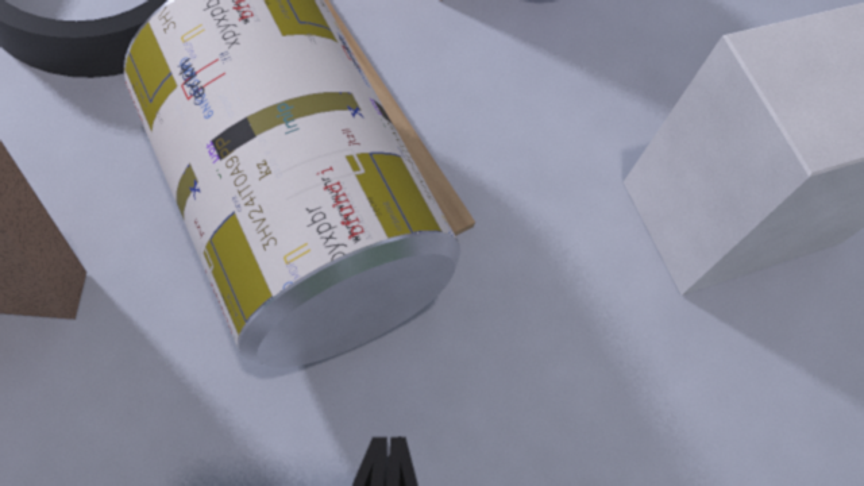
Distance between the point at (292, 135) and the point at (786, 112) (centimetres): 14.2
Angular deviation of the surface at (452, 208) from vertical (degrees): 90
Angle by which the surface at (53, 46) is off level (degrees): 90
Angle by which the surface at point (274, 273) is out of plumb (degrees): 55
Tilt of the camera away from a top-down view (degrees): 26
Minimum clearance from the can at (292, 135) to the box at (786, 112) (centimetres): 8.7
